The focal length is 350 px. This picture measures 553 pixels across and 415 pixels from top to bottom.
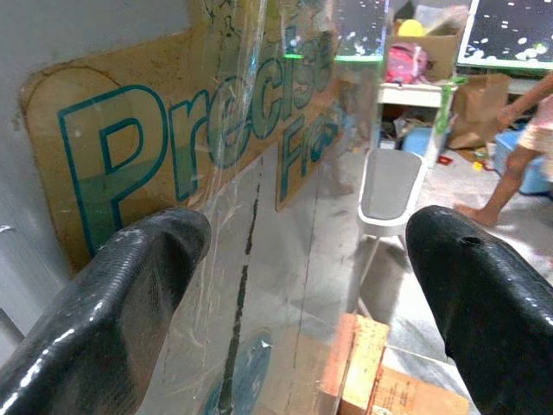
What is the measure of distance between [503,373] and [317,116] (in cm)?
18.0

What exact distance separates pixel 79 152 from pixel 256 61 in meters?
0.08

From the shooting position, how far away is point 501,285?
0.06 meters

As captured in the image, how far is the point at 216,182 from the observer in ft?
0.41

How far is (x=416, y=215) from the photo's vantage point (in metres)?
0.10

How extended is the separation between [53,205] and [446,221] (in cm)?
9.0

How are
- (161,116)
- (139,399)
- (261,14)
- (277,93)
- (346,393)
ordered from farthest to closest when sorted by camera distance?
(346,393), (277,93), (261,14), (161,116), (139,399)

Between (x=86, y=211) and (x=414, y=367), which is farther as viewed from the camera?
(x=414, y=367)

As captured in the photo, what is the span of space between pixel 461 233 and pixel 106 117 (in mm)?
85

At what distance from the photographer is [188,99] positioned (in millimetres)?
104

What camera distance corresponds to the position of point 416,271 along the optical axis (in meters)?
0.10

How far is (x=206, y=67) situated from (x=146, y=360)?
85mm

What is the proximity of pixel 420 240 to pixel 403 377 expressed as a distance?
0.94m

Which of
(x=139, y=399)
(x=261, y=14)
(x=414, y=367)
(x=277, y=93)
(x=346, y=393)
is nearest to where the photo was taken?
(x=139, y=399)

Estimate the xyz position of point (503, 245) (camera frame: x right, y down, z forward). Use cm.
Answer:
(4.7, 0.8, 7.3)

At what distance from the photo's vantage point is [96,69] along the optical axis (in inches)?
3.00

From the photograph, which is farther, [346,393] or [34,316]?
[346,393]

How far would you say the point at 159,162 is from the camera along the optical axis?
0.10m

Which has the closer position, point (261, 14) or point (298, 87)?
point (261, 14)

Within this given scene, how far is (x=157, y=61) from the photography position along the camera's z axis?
0.295ft

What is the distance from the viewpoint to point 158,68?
0.09 metres

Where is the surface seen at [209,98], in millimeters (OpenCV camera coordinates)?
(-23, -35, 113)

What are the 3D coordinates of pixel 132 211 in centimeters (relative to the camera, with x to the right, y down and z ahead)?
(-3.9, 0.1, 9.4)
